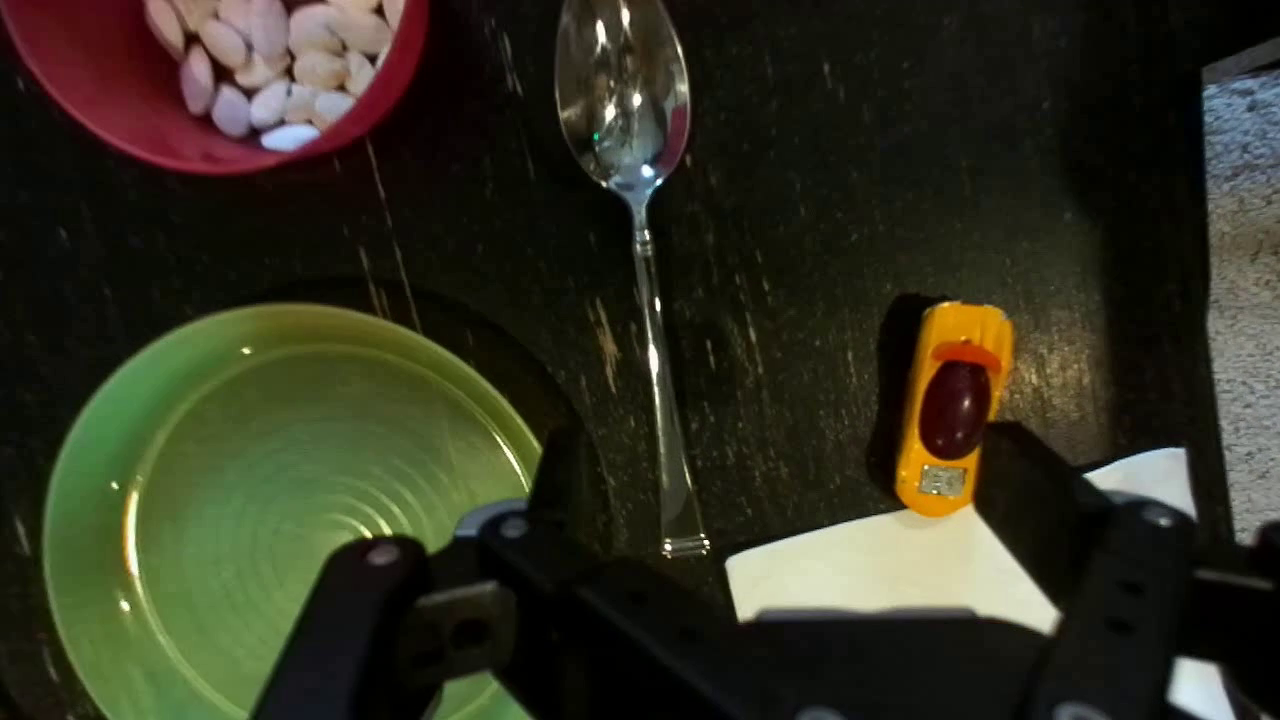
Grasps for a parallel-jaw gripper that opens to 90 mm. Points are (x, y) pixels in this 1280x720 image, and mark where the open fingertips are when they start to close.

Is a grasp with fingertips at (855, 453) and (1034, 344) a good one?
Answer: Yes

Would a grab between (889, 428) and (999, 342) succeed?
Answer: No

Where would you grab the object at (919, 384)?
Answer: [[866, 397], [1016, 418]]

